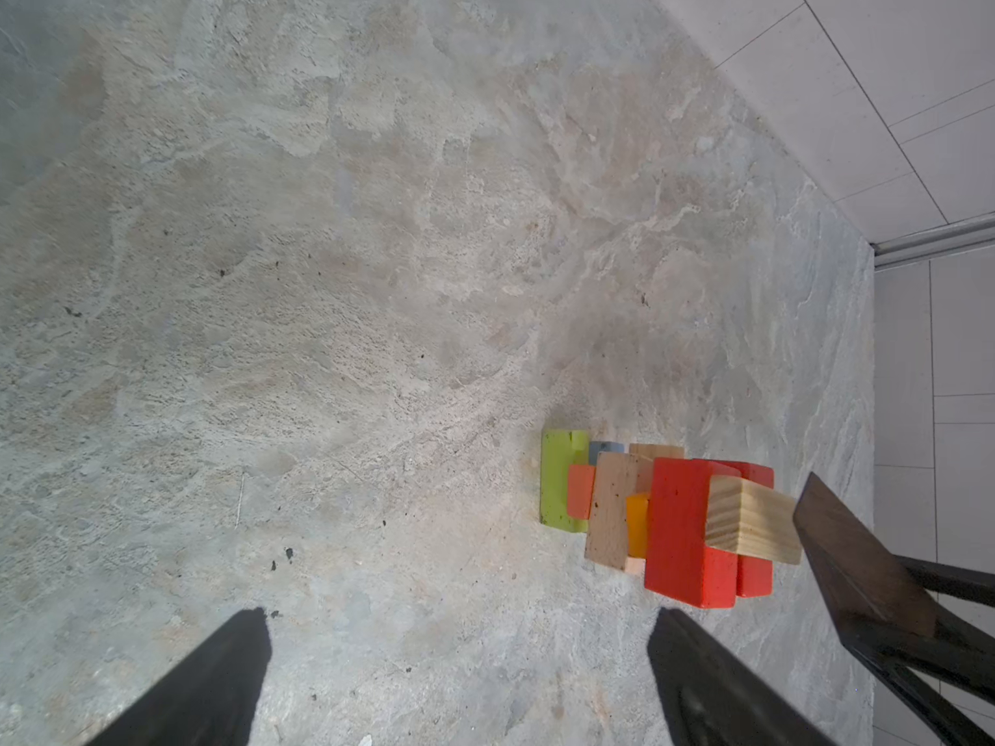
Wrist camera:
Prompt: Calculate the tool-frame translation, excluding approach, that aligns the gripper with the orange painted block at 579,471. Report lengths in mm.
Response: right: 75; down: 79

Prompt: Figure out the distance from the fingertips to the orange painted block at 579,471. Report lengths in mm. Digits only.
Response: 188

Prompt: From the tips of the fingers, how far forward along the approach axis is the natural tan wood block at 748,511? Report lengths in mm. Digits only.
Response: 80

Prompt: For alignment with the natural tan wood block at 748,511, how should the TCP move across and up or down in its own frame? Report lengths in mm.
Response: right: 124; down: 42

